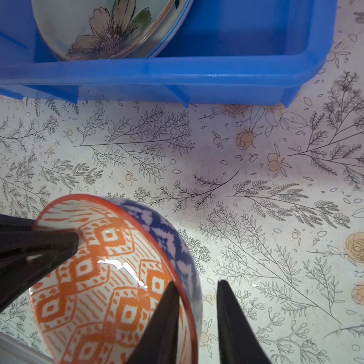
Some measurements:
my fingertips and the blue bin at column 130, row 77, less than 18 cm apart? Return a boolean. true
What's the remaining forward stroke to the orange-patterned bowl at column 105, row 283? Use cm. 4.2
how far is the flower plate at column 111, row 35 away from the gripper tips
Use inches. 9.4
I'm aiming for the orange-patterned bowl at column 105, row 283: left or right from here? left
